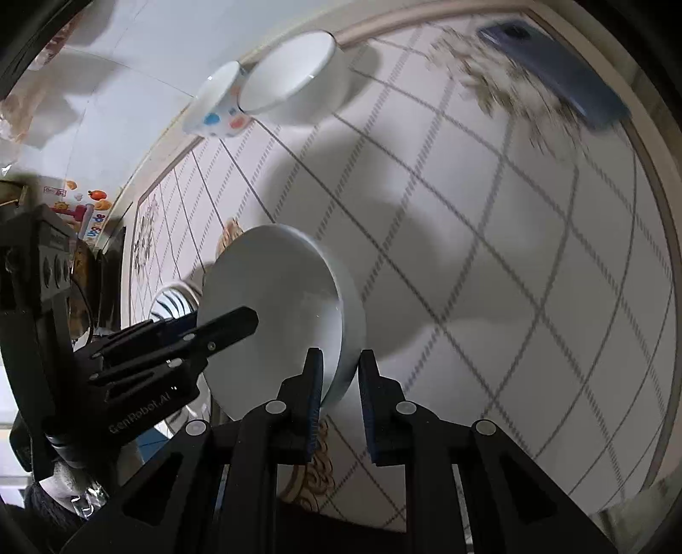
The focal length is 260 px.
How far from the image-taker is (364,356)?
0.11m

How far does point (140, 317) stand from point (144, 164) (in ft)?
1.07

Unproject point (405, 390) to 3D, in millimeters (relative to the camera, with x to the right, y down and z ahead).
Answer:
(44, 69, 169)

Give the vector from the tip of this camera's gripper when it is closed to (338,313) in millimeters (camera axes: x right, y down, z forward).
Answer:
(-3, -22, 33)

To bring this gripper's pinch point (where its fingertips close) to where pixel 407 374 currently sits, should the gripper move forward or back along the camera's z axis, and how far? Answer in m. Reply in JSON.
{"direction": "forward", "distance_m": 0.040}

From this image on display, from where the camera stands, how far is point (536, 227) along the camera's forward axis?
5.21 inches

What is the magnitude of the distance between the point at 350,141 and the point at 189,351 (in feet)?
0.65

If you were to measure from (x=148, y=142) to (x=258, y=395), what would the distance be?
53.2 centimetres

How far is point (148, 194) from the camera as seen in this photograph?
446 millimetres

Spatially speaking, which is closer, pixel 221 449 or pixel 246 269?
pixel 221 449

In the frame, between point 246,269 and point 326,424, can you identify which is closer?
point 246,269

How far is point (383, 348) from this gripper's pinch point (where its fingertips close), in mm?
57

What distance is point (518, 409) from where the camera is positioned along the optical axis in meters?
0.13

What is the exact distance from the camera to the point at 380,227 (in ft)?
0.61

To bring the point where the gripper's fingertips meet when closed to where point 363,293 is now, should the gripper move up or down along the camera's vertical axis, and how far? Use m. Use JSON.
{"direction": "up", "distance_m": 0.034}

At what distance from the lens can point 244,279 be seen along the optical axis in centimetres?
16.1

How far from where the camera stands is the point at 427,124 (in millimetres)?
169

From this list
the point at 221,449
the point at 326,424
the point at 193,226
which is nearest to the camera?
the point at 221,449

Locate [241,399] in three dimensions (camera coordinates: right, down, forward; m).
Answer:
(-0.063, 0.069, 0.149)

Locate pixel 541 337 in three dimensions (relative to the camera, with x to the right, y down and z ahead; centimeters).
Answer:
(12.5, 3.0, 12.8)

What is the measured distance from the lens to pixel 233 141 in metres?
0.29

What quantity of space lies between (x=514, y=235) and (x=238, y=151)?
0.31 m

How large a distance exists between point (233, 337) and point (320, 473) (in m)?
0.15

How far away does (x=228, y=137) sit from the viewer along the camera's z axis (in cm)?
28.0

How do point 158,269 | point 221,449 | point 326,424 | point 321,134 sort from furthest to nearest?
point 158,269 → point 321,134 → point 326,424 → point 221,449

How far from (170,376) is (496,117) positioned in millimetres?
262

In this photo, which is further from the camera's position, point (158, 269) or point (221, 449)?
point (158, 269)
